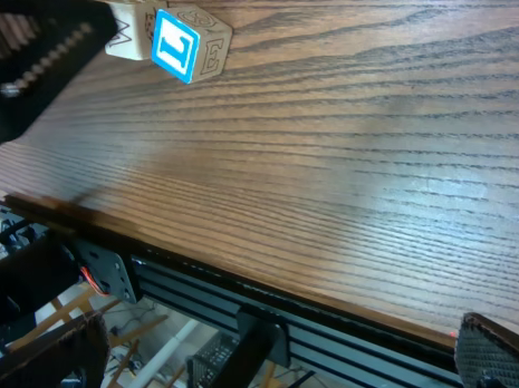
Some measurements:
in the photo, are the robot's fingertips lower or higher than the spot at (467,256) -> In the photo, the robot's fingertips appear lower than the spot at (467,256).
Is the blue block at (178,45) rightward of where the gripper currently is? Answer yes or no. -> No
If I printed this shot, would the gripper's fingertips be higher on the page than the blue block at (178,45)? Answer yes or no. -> No.
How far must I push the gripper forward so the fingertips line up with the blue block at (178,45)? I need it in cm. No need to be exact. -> That'd be 14 cm.
